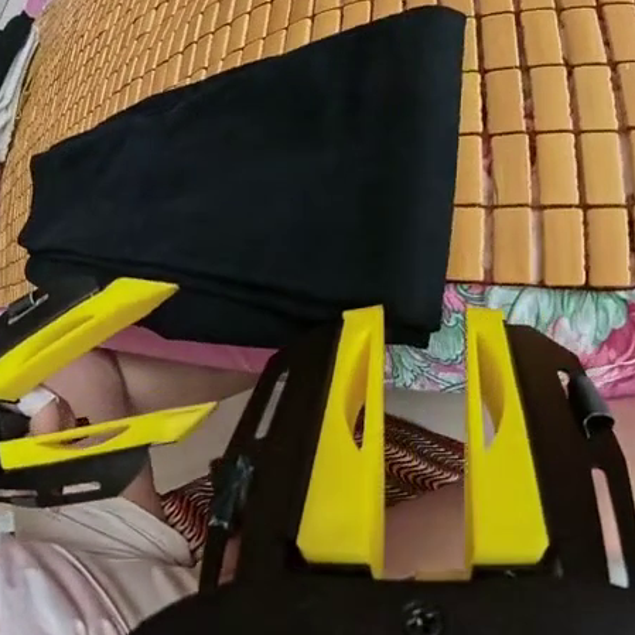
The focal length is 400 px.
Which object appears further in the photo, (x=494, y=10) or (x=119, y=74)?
(x=119, y=74)

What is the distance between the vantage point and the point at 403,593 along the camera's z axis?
0.154 ft

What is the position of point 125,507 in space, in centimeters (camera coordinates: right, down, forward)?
(-21.4, 19.4, 38.1)

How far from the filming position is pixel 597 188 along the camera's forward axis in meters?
0.155

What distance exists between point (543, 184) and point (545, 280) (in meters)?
0.050

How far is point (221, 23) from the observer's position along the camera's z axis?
1.051 feet

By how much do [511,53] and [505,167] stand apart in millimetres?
72

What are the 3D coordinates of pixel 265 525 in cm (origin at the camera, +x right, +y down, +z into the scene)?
(-1.1, 3.7, 6.7)

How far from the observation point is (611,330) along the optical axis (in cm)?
15.8

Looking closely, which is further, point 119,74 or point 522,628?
point 119,74

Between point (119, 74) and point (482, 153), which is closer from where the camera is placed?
point (482, 153)

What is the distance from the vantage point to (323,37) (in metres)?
0.249

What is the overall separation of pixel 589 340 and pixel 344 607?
18.0 cm

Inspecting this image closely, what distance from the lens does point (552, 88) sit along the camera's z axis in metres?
0.163

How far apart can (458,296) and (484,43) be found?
0.152 m

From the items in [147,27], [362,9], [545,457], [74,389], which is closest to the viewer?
[545,457]

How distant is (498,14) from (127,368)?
650mm

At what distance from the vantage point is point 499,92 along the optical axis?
0.591 feet

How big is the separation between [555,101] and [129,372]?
65.2cm

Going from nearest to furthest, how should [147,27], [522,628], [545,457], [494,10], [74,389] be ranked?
[522,628] < [545,457] < [494,10] < [147,27] < [74,389]

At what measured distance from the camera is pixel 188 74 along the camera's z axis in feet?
1.128

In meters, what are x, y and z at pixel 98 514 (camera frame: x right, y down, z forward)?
(-0.238, 0.196, 0.362)

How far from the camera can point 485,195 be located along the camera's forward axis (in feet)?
0.624
